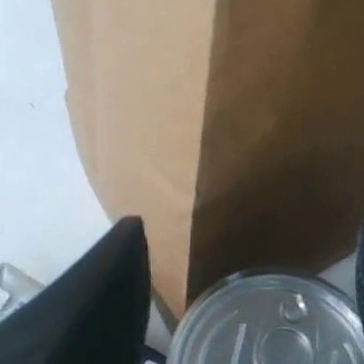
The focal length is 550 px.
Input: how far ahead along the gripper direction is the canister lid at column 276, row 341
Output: approx. 44mm
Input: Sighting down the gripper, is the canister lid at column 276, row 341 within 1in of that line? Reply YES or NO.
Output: NO
